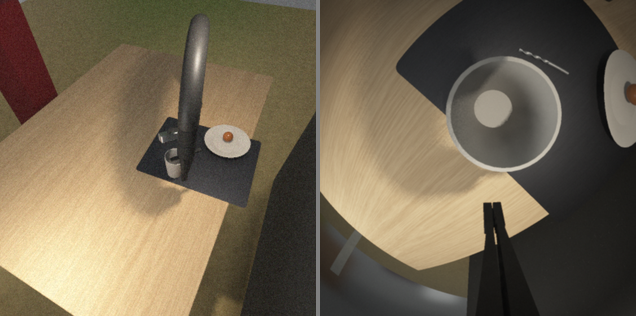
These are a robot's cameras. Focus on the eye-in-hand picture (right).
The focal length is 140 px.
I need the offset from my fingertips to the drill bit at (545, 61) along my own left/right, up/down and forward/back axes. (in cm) 7.5 cm right, 16.4 cm up, 6.7 cm forward
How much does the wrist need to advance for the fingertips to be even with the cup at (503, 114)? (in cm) approximately 6.9 cm
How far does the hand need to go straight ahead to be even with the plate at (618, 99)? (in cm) approximately 6.7 cm
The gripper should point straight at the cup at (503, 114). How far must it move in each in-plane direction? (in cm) 1.8 cm right, 8.6 cm up
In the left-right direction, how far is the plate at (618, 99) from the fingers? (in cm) 24.1 cm right
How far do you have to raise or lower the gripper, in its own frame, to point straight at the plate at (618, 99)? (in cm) 14.3 cm up
